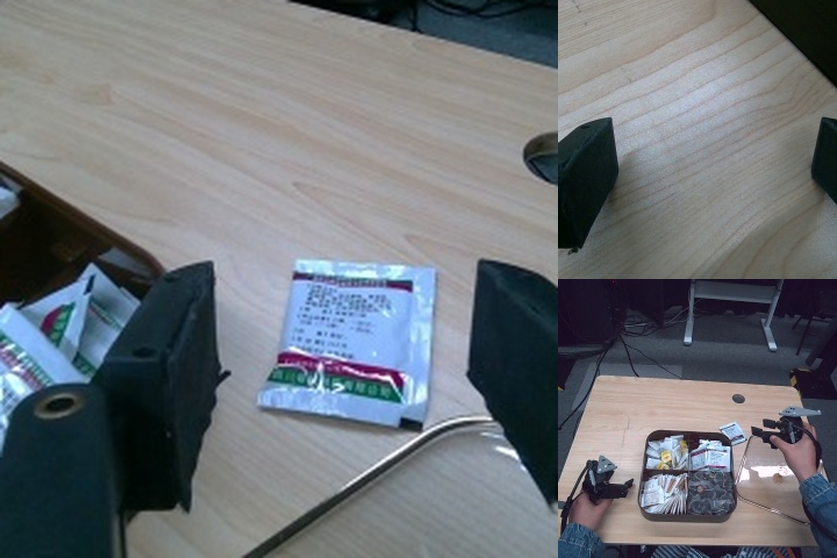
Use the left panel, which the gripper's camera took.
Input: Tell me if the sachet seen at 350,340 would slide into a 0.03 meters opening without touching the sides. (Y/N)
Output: N
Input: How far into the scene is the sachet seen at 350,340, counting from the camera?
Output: Roughly 0.239 meters
